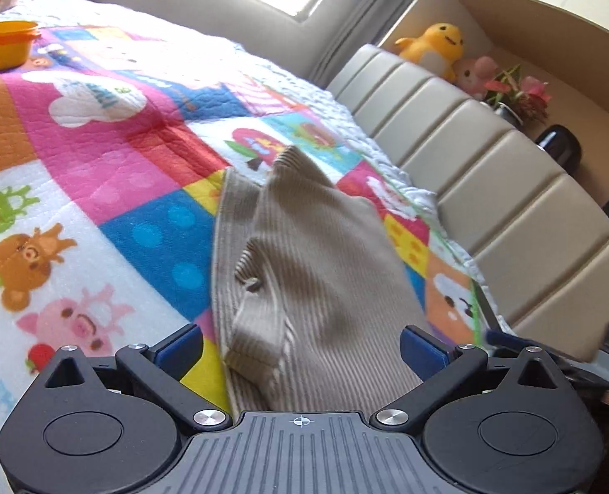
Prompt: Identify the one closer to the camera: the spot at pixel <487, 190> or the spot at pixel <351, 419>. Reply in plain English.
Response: The spot at pixel <351, 419> is closest.

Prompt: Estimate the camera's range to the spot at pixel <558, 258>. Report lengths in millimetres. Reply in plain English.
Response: The camera is 471 millimetres from the spot at pixel <558, 258>.

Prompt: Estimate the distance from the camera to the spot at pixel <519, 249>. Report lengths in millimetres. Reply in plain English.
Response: Around 548 millimetres.

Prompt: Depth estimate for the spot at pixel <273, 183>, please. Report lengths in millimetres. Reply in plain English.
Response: 258 millimetres or so.

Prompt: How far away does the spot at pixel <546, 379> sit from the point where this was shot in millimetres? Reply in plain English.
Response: Around 66 millimetres.

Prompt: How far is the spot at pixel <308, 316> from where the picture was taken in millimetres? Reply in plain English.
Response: 202 millimetres or so.

